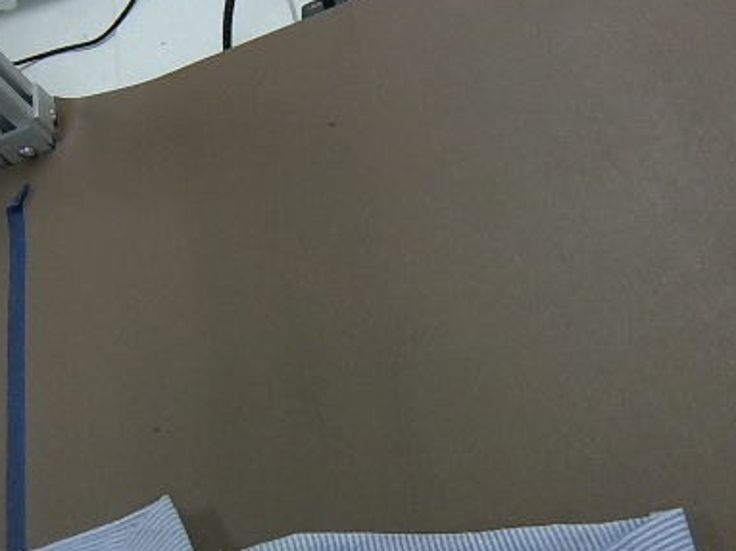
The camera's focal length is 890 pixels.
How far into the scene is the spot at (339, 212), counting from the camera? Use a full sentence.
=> Along the camera's viewing axis, the spot at (339, 212) is 17.0 in out.
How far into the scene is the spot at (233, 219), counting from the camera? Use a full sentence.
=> Along the camera's viewing axis, the spot at (233, 219) is 17.7 in out.
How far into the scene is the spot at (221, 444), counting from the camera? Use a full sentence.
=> Along the camera's viewing axis, the spot at (221, 444) is 15.4 in out.
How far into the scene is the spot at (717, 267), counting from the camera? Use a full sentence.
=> Along the camera's viewing axis, the spot at (717, 267) is 14.1 in out.
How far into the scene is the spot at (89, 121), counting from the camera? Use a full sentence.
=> Along the camera's viewing axis, the spot at (89, 121) is 20.1 in out.
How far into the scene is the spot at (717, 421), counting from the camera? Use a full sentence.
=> Along the camera's viewing axis, the spot at (717, 421) is 13.0 in out.
